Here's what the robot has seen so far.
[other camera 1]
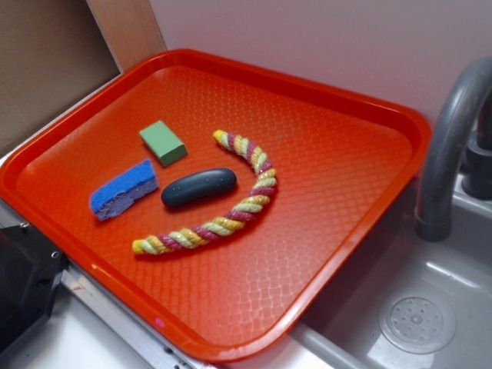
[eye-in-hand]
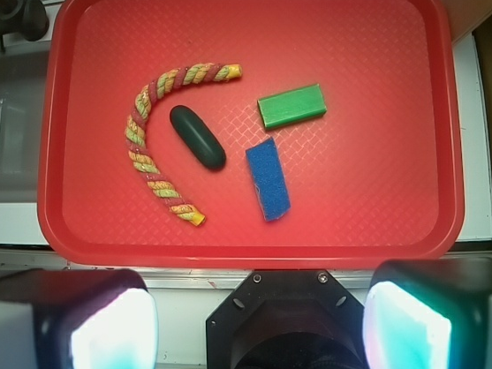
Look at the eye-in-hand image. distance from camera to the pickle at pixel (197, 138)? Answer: Approx. 269 mm.
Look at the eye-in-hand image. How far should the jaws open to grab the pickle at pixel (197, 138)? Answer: Approx. 25 mm.
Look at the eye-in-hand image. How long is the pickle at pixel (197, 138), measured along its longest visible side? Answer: Approx. 73 mm.
